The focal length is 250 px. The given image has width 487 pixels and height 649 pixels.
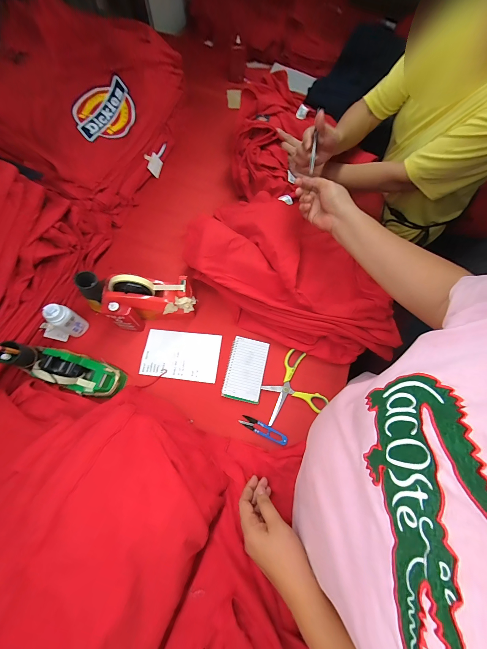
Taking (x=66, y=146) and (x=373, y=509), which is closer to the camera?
(x=373, y=509)

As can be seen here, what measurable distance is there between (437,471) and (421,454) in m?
0.017

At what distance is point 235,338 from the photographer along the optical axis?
22.93 inches

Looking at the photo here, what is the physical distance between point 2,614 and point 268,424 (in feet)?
1.498

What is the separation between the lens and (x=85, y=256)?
0.602 meters

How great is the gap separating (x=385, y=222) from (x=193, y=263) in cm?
71.2

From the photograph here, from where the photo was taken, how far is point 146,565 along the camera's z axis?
353 millimetres

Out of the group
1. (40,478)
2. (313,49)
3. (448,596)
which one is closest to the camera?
(448,596)

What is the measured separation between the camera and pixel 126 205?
686 mm

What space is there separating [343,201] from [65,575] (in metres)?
0.706

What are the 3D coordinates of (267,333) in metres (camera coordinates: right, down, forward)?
(0.056, 0.020, 0.591)

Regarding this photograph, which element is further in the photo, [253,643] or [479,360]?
[253,643]

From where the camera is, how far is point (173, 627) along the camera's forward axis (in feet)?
1.294

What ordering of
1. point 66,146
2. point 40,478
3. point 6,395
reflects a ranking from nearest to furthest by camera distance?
point 40,478, point 6,395, point 66,146

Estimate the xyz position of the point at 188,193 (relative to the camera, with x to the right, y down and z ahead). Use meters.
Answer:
(-0.160, -0.382, 0.730)

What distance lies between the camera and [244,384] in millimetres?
544

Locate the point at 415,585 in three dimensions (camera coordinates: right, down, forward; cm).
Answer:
(12.0, 18.2, 17.5)

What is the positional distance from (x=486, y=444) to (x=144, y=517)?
0.414 m

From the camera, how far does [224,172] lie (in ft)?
2.402

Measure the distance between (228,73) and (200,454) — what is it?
4.059ft

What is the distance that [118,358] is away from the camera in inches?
22.04

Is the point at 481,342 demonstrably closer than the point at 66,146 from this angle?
Yes

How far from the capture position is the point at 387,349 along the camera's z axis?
55.1 centimetres
